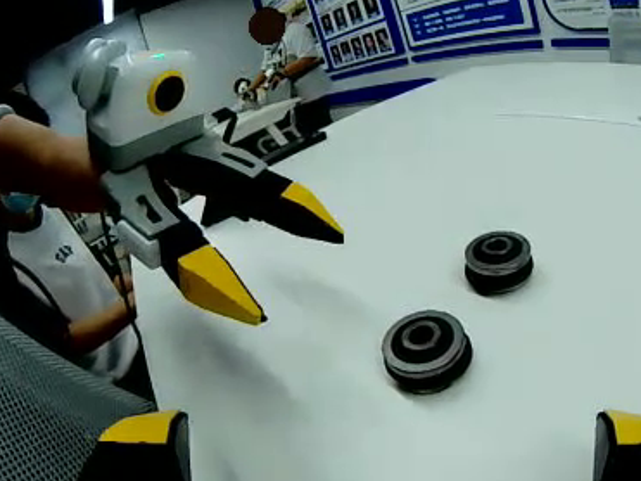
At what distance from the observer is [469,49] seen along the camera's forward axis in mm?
2118

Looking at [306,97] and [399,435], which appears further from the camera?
[306,97]

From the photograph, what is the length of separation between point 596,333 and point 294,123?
2.418m

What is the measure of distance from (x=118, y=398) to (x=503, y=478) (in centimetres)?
24.3

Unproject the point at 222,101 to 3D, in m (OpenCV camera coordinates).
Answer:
(-1.241, -1.651, 4.100)

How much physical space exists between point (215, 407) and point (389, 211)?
0.230m

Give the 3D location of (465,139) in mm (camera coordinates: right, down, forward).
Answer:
(191, -138, 451)

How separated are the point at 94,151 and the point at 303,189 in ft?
0.469

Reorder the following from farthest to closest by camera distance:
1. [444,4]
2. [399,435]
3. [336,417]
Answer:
[444,4] → [336,417] → [399,435]

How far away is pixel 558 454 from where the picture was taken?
4.04 inches

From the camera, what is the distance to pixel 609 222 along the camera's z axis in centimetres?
20.2

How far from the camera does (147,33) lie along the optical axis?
355.0 cm

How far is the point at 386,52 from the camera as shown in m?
2.739

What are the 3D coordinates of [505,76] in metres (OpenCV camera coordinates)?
(0.453, -0.426, 0.781)

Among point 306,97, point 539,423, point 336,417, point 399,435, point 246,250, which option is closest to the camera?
point 539,423

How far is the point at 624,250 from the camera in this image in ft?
0.568

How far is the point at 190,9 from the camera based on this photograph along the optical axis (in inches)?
143.68

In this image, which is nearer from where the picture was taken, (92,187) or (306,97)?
(92,187)

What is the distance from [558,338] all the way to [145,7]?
4.929 metres

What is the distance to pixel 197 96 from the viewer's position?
0.218 m

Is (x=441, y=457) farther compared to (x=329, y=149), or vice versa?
(x=329, y=149)

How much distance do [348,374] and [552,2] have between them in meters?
2.296

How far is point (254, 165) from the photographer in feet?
0.752
